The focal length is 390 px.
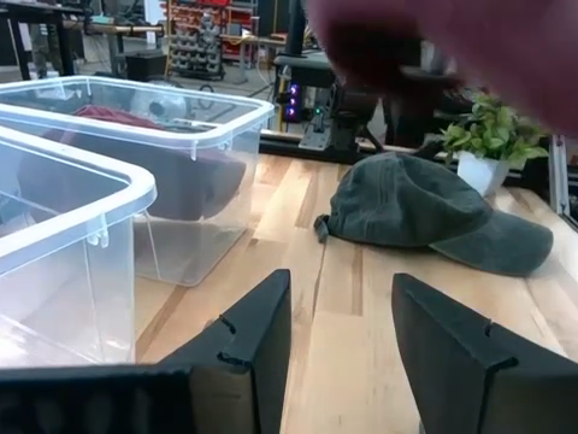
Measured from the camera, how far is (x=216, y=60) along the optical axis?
4370 mm

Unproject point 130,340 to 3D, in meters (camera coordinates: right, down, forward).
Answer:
(-0.104, 0.081, 0.262)

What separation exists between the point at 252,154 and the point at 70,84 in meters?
0.238

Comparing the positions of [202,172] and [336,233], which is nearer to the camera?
[202,172]

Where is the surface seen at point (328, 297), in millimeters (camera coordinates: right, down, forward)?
(37, 76, 366)

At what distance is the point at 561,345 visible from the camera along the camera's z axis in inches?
12.76

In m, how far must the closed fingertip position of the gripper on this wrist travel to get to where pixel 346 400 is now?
0.192

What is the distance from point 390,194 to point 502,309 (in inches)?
6.82

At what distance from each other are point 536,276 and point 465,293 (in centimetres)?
10.6

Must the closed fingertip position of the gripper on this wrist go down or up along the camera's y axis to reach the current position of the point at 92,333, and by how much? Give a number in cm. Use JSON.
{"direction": "down", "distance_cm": 5.0}

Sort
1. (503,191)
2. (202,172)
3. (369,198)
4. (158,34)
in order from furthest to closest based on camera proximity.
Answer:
(158,34)
(503,191)
(369,198)
(202,172)

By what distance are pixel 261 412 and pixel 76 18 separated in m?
4.126

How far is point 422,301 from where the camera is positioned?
83mm

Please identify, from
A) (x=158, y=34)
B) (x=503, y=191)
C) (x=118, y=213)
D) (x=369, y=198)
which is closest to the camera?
(x=118, y=213)

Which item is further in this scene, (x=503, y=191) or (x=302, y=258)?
(x=503, y=191)

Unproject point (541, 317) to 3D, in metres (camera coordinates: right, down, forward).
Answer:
(0.243, 0.097, 0.358)

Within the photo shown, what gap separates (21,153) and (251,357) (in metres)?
0.265

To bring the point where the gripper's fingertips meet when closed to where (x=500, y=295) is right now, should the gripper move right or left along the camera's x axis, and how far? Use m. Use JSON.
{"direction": "right", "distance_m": 0.202}

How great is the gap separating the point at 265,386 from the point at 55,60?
4.119 m

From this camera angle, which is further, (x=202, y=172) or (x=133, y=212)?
(x=202, y=172)

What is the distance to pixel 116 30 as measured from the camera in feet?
12.084

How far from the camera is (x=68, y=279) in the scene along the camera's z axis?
0.687 feet

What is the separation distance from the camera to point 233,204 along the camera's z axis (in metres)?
0.416

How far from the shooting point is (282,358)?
86mm

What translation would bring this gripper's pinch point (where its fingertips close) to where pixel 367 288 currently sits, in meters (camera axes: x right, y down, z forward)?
(0.062, 0.051, 0.273)

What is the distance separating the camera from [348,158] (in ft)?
2.351

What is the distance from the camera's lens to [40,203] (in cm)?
27.2
